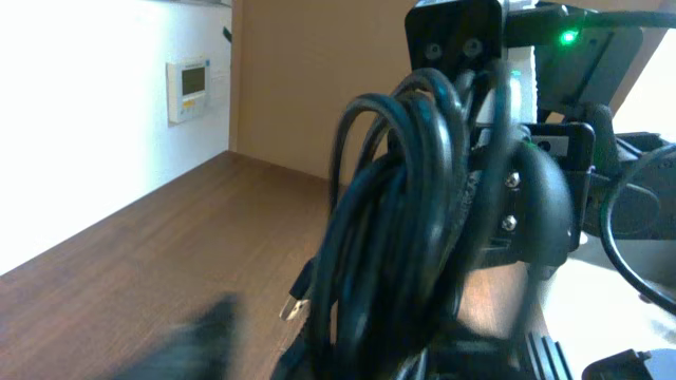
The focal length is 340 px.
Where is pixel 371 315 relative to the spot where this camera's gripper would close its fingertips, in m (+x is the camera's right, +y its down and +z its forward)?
(0.011, 0.003, 0.007)

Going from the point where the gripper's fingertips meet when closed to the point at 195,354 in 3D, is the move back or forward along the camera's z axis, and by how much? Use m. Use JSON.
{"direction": "back", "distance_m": 0.034}

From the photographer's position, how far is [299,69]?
0.850 metres

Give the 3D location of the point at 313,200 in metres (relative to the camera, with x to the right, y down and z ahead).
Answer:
(-0.061, 0.022, 0.824)

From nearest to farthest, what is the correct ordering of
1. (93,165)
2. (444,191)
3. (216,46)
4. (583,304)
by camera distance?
1. (444,191)
2. (93,165)
3. (216,46)
4. (583,304)

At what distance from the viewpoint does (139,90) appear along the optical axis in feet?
2.045

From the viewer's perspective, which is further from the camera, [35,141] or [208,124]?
[208,124]

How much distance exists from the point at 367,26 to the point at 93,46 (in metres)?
0.525

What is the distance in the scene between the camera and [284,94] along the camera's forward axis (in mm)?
887

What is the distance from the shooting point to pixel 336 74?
0.828m

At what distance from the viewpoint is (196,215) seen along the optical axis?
682 millimetres

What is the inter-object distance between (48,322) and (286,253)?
1.123 feet

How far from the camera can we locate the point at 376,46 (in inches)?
30.63

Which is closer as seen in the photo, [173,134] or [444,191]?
[444,191]

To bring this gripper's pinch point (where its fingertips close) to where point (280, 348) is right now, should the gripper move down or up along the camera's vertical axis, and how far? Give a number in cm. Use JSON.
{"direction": "down", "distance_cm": 17.8}

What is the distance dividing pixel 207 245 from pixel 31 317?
0.809 ft

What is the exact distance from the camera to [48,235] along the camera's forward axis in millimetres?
528

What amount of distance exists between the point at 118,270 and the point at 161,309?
110 millimetres

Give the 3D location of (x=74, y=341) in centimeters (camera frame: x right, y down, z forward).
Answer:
(-32.1, 18.3, 41.3)

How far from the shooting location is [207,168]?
86.4cm

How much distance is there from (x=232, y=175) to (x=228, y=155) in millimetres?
120

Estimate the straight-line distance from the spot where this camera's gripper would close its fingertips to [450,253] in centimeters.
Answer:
3.6

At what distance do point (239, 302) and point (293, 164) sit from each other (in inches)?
19.93

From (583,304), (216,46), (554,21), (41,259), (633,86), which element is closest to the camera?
(554,21)

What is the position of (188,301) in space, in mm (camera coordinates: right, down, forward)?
(-219, 161, 497)

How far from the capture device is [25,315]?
43.1cm

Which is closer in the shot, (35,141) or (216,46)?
(35,141)
